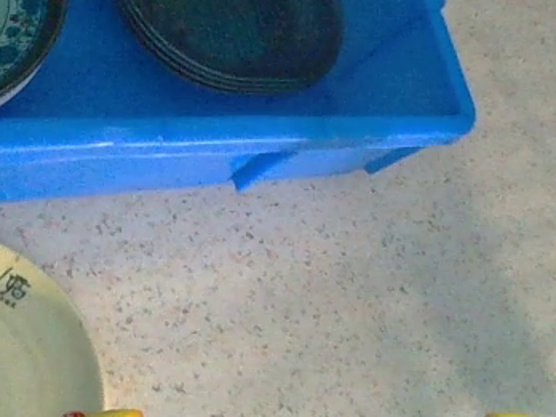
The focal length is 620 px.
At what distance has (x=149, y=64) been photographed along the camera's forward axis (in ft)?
1.128

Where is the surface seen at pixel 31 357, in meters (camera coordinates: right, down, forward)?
(-0.107, 0.065, 0.274)

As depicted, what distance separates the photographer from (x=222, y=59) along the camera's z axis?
35.3 cm

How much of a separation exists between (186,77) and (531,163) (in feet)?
1.052

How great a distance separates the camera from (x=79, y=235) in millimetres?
302

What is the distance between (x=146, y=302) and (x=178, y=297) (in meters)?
0.017

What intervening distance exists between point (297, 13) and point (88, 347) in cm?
23.6

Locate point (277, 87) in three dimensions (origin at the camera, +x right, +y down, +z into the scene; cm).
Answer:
(0.0, -6.7, 34.6)

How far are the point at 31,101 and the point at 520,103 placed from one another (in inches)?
15.82

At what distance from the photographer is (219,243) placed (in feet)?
1.113

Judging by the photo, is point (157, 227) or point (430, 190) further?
point (430, 190)

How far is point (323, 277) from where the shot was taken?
1.205ft

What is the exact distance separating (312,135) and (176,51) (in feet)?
0.323

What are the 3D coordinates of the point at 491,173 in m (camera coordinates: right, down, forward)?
(0.167, -0.028, 0.480)

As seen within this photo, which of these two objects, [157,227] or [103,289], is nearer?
[103,289]

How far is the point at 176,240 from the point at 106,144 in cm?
11.7

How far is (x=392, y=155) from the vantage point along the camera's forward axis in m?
0.366

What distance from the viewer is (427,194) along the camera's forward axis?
1.429 ft

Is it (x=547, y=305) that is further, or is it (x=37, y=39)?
(x=547, y=305)

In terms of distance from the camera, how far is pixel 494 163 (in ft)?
1.595

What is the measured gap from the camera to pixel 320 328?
0.355 meters

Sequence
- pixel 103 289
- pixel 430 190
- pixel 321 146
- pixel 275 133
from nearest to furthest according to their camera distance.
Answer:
pixel 275 133, pixel 321 146, pixel 103 289, pixel 430 190

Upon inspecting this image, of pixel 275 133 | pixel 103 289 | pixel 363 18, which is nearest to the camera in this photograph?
pixel 275 133
